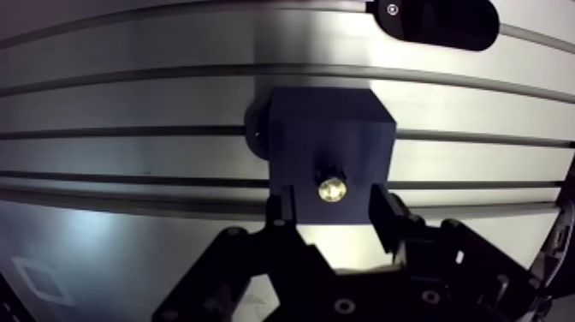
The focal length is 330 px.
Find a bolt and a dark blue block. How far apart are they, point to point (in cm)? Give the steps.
Bolt: pixel (332, 188), depth ~ 18.8 cm
Dark blue block: pixel (329, 146), depth ~ 18.8 cm
Difference across the image ~ 2.5 cm
Depth difference = 18.8 - 18.8 = 0.0 cm
Straight-line distance = sqrt(difference across the image**2 + depth difference**2) = sqrt(2.5**2 + 0.0**2) = 2.5 cm
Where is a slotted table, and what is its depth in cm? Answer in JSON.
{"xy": [128, 103], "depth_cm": 25.4}
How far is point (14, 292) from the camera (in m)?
0.409
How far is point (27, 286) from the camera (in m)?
0.391
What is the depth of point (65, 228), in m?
0.315
